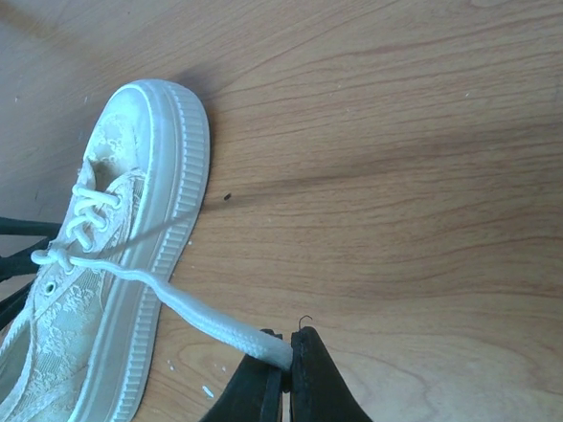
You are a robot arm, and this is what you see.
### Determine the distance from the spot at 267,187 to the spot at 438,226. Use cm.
~10.1cm

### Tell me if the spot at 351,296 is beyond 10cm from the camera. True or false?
true

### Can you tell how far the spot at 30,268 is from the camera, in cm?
~26.4cm

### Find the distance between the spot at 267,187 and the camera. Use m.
~0.227m

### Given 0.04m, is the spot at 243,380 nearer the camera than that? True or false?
false

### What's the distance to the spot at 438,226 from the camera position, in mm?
~167mm

